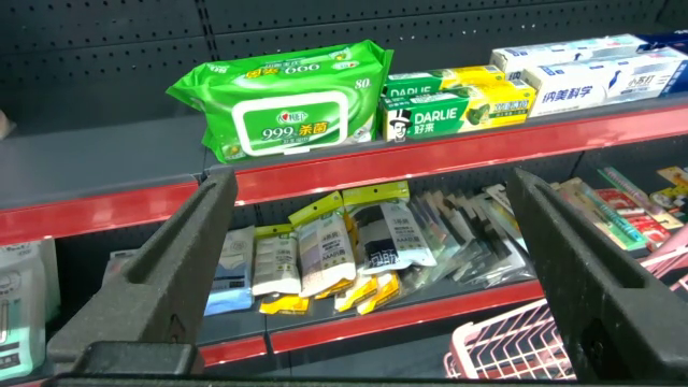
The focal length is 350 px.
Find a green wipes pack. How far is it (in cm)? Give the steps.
Position in the image: (287, 102)
Endpoints: (277, 54), (290, 153)
Span in the image = sqrt((290 - 277)**2 + (153 - 54)**2) = 100 px
Physical span ~ 10.7 cm
Distance from the camera = focal length * physical span / span in the image = 350 * 10.7 / 100 = 37.4 cm
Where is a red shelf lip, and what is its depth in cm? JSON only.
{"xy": [486, 148], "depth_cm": 46.3}
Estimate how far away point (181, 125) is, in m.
0.473
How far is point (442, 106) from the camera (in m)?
0.409
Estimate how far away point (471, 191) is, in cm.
107.1
